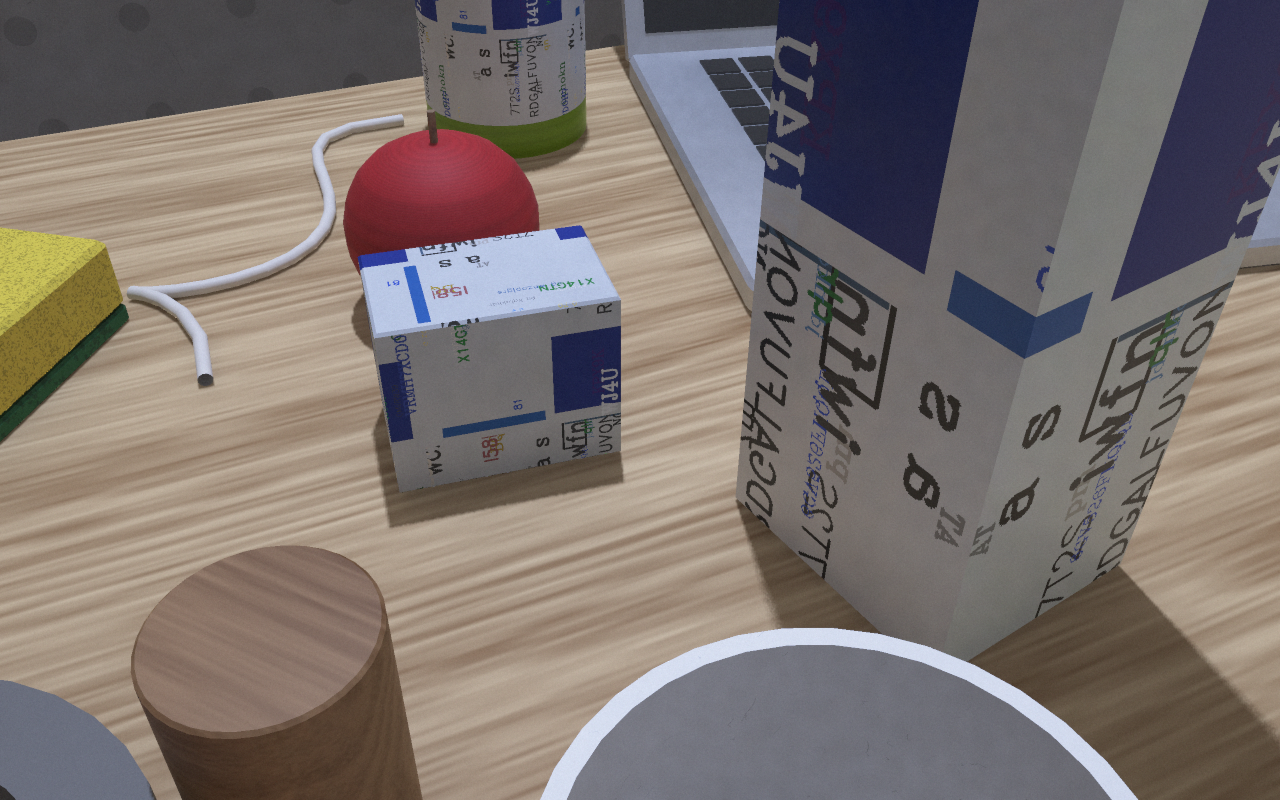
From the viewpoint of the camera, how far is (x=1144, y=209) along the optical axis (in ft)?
0.639

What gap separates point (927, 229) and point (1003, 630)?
108mm

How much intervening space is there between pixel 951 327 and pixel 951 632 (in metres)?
0.075

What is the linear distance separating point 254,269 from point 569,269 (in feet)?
0.484

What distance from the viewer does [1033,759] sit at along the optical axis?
0.145 metres

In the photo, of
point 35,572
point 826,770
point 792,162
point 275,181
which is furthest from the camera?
point 275,181

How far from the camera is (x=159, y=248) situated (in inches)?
15.99

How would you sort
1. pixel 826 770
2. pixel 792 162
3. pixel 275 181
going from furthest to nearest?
1. pixel 275 181
2. pixel 792 162
3. pixel 826 770

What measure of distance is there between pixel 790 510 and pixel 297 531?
0.425ft

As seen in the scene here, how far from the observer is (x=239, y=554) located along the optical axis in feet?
0.631

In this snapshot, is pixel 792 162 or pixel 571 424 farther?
pixel 571 424

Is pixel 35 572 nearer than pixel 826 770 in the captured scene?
No

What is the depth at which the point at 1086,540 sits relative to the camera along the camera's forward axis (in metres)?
0.263

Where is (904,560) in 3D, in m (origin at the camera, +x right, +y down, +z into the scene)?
(0.060, 0.036, 0.249)

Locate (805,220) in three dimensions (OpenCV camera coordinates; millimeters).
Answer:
(35, -38, 237)

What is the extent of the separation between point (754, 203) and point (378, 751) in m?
0.278

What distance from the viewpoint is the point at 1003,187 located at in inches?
7.45

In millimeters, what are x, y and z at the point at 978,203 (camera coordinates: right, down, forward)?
(60, -35, 195)

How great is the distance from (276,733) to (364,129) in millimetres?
368

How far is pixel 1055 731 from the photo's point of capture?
0.141 m

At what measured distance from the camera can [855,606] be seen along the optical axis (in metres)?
0.272

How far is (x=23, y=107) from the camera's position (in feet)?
1.979
